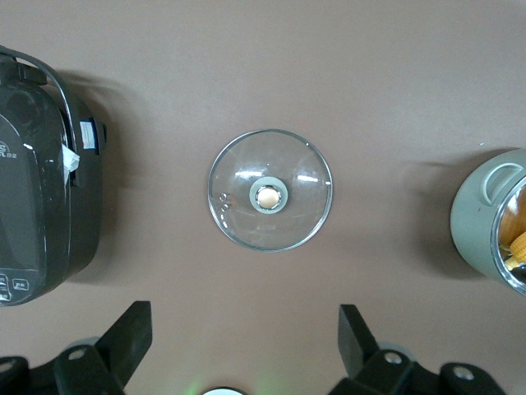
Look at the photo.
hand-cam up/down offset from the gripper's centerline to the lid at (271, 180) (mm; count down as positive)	-62
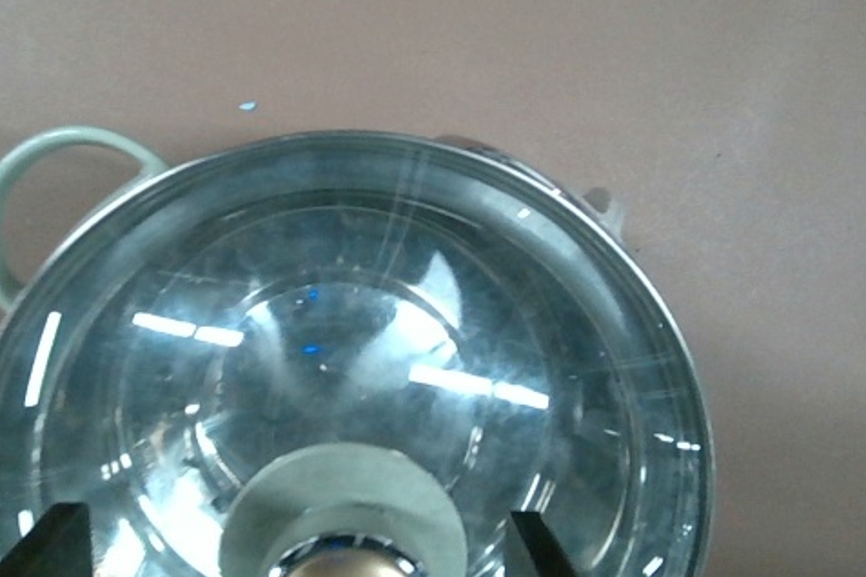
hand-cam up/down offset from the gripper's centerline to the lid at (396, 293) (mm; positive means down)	-44
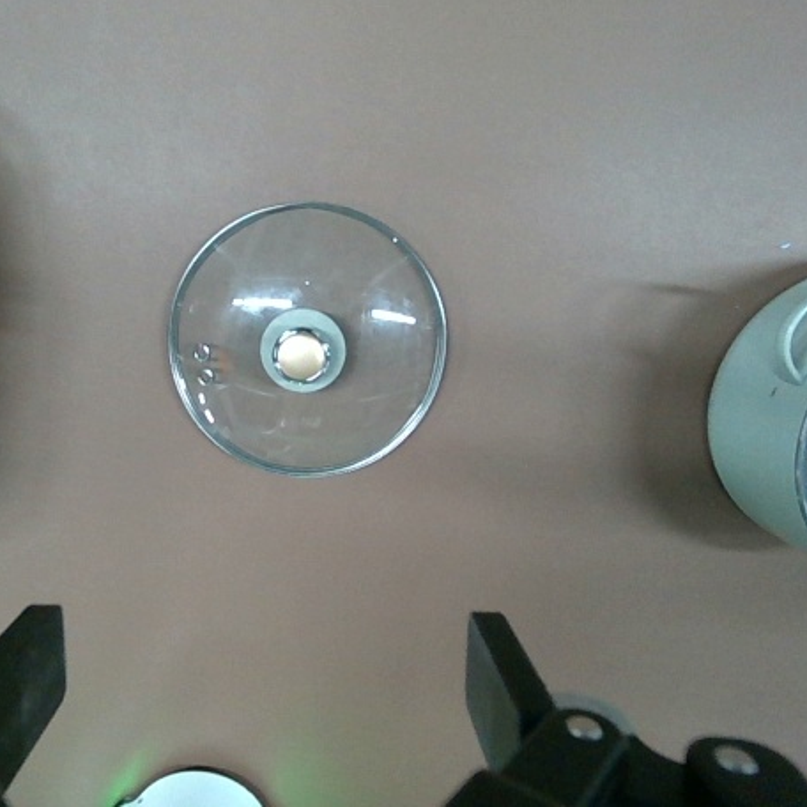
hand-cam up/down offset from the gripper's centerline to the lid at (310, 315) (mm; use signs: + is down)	-87
